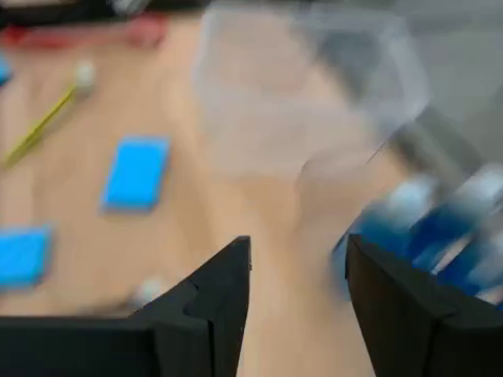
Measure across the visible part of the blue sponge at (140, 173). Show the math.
Physical span ~ 6.6 cm
Opposite edges: (112, 167), (162, 179)
Span in pixels = sqrt((162 - 112)**2 + (179 - 167)**2) = 51 px
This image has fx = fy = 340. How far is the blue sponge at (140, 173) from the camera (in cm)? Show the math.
Distance = focal length * physical span / span in pixels = 340 * 6.6 / 51 = 44.0 cm
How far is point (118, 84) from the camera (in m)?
0.55
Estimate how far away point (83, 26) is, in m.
0.63
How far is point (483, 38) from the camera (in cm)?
257.1
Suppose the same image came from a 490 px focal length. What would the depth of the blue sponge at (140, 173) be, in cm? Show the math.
Distance = focal length * physical span / span in pixels = 490 * 6.6 / 51 = 63.4 cm
